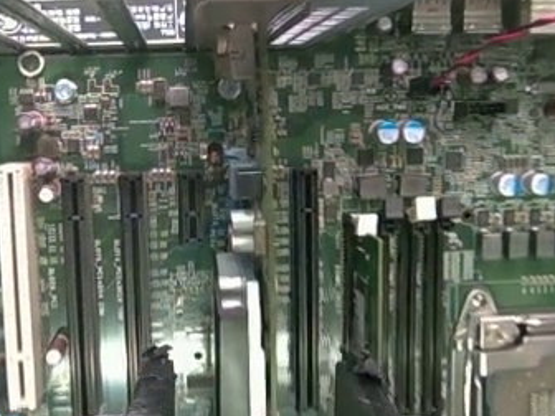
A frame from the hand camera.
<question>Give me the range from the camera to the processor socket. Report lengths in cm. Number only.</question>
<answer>26.1</answer>
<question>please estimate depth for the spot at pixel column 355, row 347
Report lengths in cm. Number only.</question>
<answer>24.8</answer>
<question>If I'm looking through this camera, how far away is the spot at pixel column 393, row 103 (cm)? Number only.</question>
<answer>24.0</answer>
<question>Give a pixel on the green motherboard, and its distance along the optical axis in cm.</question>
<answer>column 524, row 103, 24.8cm</answer>
